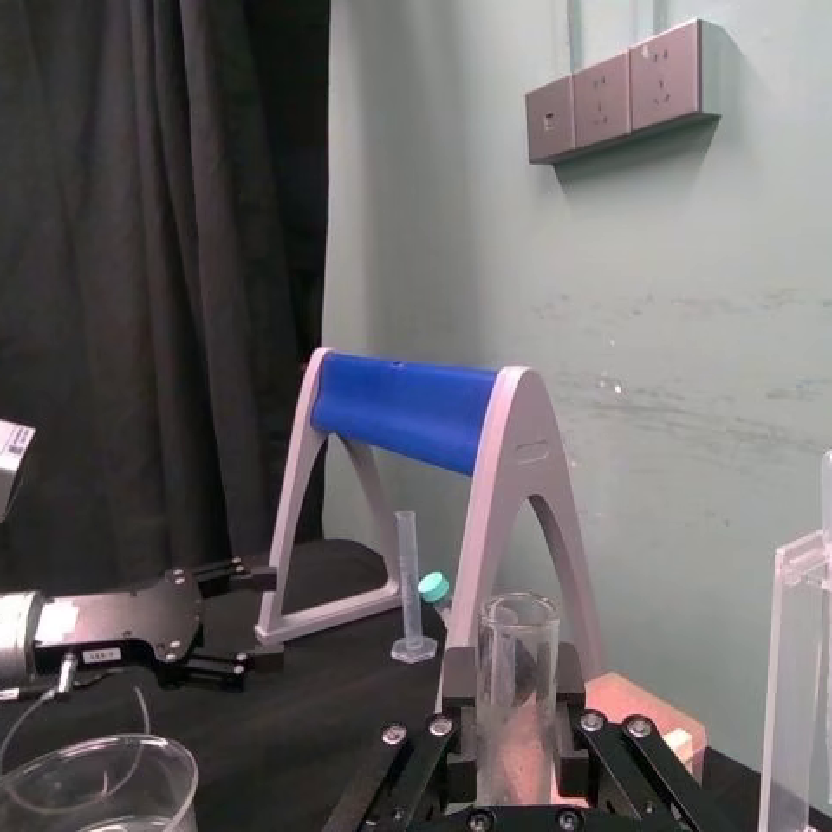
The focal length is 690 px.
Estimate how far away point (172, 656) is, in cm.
41.7
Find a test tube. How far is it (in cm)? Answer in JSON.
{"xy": [415, 649], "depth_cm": 61.7}
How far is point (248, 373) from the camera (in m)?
0.965
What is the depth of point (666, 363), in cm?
79.1
